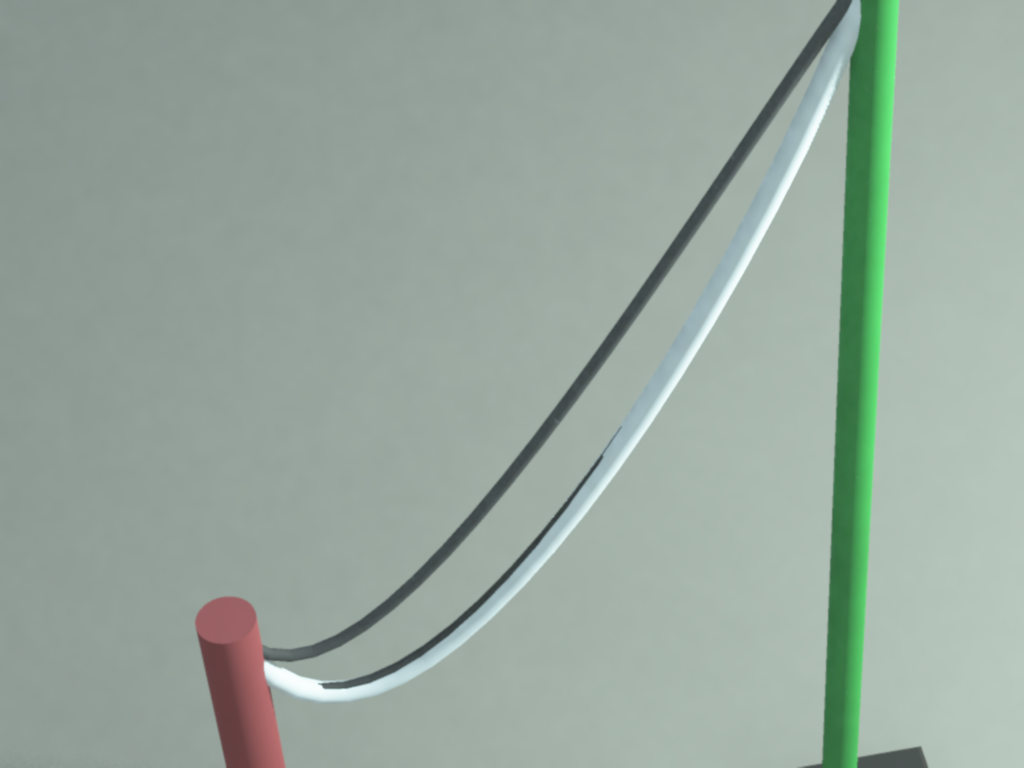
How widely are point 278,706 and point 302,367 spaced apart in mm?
194

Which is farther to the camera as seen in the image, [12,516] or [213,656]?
[12,516]

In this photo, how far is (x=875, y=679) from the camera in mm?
1101

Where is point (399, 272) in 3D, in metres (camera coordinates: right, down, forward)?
(-0.053, -0.052, 1.286)

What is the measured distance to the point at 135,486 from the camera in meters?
1.20

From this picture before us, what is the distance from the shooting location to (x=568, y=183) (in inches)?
52.12

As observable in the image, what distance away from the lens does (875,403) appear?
0.87 meters

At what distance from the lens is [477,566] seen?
115.5cm

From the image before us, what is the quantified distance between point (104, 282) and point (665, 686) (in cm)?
36.0

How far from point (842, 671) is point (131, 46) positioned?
619 mm

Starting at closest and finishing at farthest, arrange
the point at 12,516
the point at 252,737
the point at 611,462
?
the point at 611,462 → the point at 252,737 → the point at 12,516

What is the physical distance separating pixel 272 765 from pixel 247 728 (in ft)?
0.09

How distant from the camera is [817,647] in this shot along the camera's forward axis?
43.87 inches

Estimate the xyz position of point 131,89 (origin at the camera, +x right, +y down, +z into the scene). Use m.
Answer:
(-0.194, -0.150, 1.394)

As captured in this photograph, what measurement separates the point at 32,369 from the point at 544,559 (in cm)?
42.9

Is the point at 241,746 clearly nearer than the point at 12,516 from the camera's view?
Yes

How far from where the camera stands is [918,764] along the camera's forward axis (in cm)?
105.2

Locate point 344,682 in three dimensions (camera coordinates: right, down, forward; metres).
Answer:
(-0.057, 0.102, 0.931)

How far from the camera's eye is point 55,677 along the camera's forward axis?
3.694 ft

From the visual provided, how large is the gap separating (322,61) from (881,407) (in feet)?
1.21

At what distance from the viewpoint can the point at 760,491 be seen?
3.858 feet

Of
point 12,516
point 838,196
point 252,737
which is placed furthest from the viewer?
point 838,196
